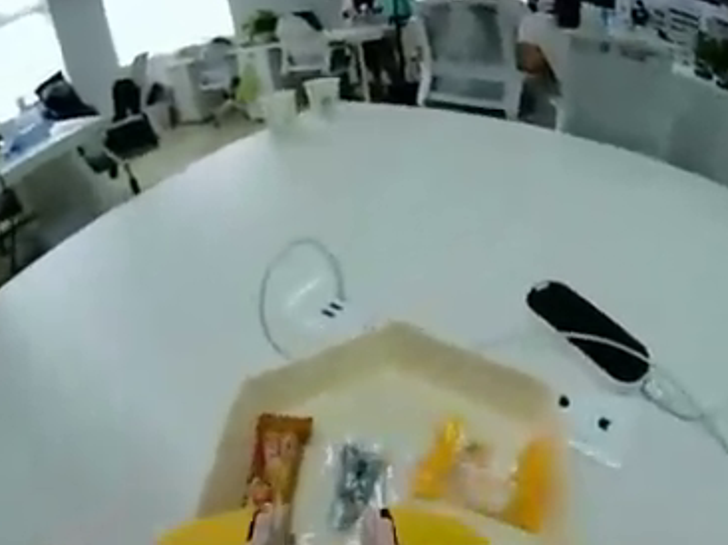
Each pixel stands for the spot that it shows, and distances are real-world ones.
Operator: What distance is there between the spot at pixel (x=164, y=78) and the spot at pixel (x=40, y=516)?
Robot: roughly 4.88 meters
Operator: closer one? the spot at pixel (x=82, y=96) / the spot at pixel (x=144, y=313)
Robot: the spot at pixel (x=144, y=313)
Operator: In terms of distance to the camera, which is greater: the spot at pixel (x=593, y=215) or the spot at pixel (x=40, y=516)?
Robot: the spot at pixel (x=593, y=215)
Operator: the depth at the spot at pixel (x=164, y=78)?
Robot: roughly 3.98 meters
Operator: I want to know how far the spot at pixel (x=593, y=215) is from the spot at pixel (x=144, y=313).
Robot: roughly 0.51 meters
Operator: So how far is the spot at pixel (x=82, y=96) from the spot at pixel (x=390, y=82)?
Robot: roughly 3.26 meters
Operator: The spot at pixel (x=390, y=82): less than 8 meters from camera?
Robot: yes
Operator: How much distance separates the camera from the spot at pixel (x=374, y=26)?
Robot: roughly 3.36 meters
